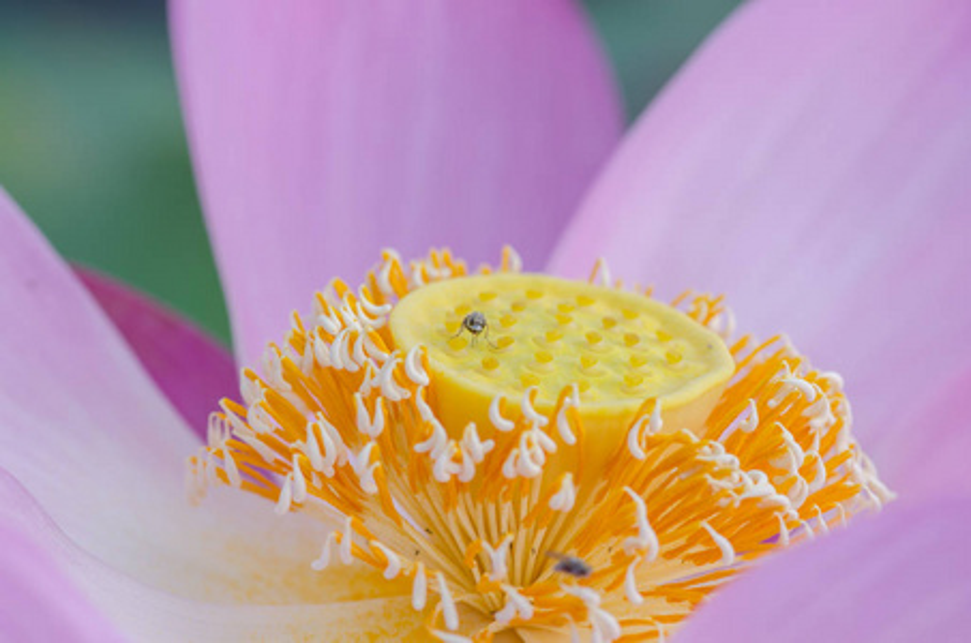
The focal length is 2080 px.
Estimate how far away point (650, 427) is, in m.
0.173
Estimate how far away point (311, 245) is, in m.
0.225
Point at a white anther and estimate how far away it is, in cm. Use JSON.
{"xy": [641, 530], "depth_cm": 16.8}
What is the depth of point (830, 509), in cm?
18.3
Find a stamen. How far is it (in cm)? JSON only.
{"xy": [446, 603], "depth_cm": 16.7}
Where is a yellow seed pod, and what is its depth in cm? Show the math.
Location: (562, 352)
Edges: (391, 326), (729, 378)
Span in the image = sqrt((729 - 391)^2 + (378 - 326)^2) = 342 px
Real span: about 3.0 cm
Depth = focal length * real span / span in the image = 2080 * 3.0 / 342 = 18.2 cm
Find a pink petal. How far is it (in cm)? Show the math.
Location: (168, 350)
Edges: (84, 268), (217, 401)
Span in the image = sqrt((217 - 84)^2 + (401 - 268)^2) = 188 px
Real span: about 2.0 cm
Depth = focal length * real span / span in the image = 2080 * 2.0 / 188 = 22.1 cm
